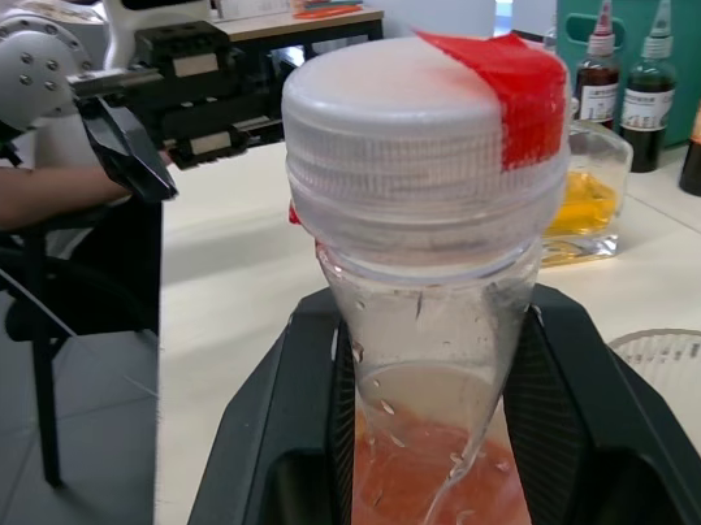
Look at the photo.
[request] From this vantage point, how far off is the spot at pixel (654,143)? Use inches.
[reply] 17.9
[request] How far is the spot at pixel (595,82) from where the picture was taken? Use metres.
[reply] 0.457
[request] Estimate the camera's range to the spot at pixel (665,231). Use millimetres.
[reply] 384
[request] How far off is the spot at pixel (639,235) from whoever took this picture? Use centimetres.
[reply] 38.5
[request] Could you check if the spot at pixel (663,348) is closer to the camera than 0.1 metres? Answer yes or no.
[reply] no
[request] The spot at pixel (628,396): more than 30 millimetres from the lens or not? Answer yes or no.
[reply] yes
